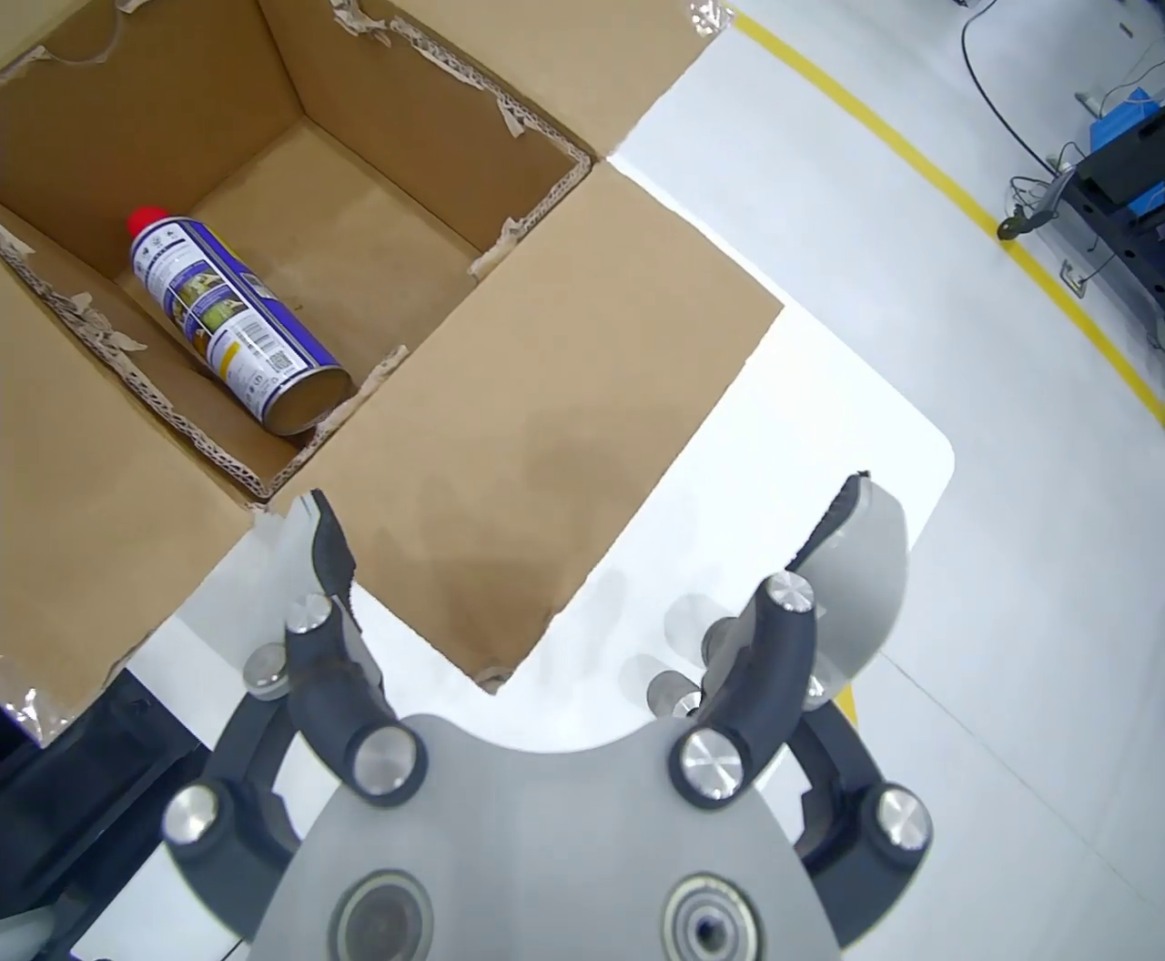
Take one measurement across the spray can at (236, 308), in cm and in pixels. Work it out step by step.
Real size ≈ 6.1 cm
Edges: (194, 347), (263, 284)
Apparent size = sqrt((263 - 194)^2 + (347 - 284)^2) = 93 px
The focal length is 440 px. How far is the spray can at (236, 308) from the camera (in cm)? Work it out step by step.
Distance from the camera = focal length * real size / apparent size = 440 * 6.1 / 93 = 28.9 cm
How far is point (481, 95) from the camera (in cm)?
23.0
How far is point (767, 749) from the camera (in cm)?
6.2
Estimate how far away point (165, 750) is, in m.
0.55
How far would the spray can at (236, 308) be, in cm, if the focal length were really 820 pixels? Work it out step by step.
Distance from the camera = focal length * real size / apparent size = 820 * 6.1 / 93 = 53.8 cm
